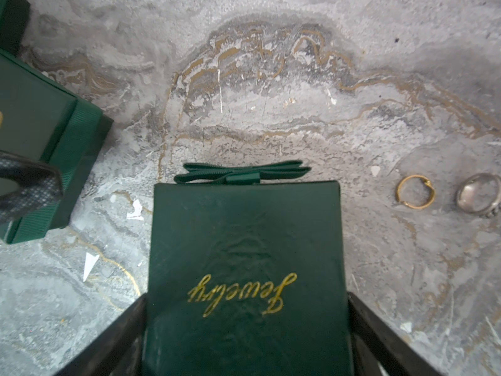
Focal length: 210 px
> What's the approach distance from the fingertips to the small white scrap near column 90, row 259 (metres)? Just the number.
0.047
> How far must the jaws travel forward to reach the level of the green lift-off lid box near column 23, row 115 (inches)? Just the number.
2.2
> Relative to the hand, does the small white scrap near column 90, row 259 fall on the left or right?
left
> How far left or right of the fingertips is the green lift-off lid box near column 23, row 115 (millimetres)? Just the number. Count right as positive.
-126
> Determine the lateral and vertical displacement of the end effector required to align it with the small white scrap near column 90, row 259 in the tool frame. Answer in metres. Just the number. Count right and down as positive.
-0.112, 0.022
